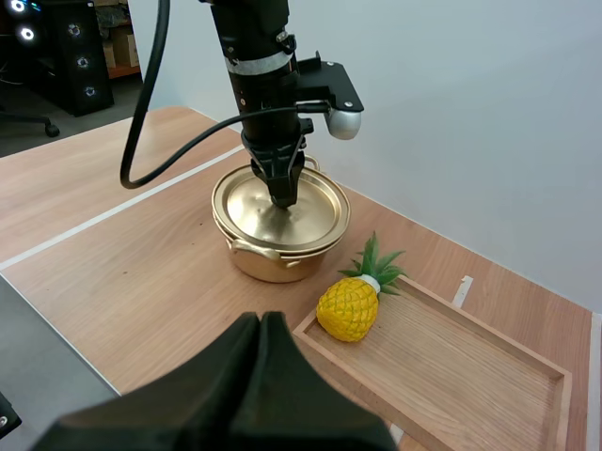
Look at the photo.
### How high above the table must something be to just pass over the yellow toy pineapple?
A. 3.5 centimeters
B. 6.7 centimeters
B

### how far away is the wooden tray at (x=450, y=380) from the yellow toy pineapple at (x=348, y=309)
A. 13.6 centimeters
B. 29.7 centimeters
A

